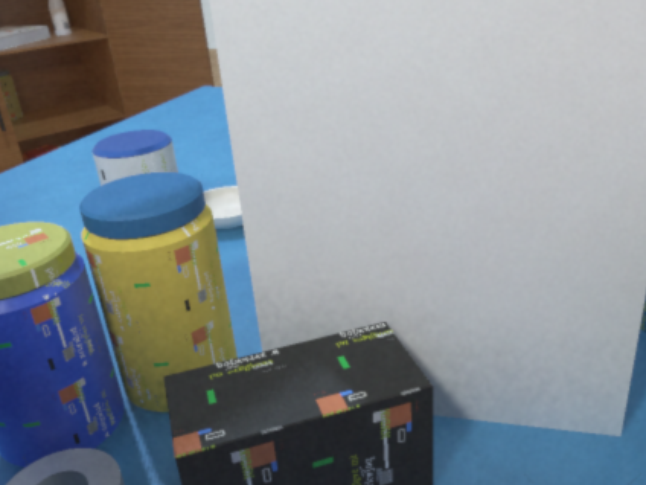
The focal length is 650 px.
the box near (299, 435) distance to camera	311 millimeters
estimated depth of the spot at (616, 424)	376 millimeters
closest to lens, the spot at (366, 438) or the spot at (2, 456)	the spot at (366, 438)
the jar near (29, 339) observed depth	352 millimeters
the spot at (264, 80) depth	336 millimeters
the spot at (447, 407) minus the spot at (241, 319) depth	-124 millimeters
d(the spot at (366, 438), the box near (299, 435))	37 millimeters
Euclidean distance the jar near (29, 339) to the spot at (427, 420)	217 millimeters
